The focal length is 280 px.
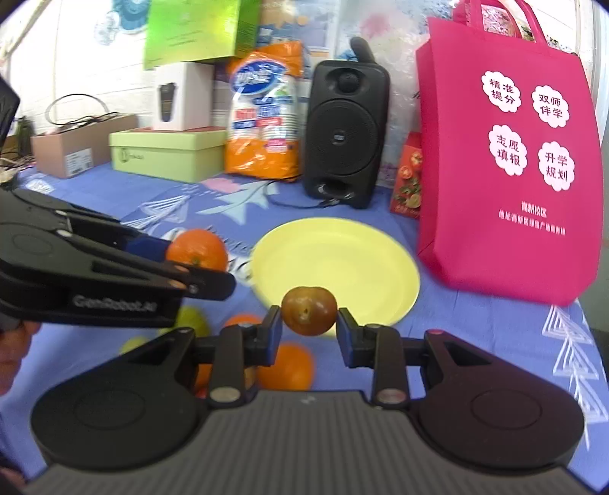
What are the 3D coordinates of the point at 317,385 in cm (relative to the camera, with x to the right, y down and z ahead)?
(0.9, 11.2, 20.5)

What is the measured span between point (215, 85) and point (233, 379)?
656 millimetres

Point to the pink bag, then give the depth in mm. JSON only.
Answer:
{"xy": [510, 152], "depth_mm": 290}

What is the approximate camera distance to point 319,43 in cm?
44.8

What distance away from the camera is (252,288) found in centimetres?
29.2

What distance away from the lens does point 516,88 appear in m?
0.29

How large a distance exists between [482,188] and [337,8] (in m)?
0.42

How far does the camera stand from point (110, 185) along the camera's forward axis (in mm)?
474

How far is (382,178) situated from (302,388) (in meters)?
0.47

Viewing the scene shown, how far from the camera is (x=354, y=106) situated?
379 millimetres

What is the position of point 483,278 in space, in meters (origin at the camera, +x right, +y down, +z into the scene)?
(0.208, 0.041, 0.286)

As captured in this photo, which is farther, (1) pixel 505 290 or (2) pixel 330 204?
(2) pixel 330 204

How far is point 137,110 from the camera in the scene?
0.65 metres

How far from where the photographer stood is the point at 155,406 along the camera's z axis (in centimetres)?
4.7

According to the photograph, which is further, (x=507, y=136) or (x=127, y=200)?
(x=127, y=200)

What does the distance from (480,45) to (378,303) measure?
16.52 inches

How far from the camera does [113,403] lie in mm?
44
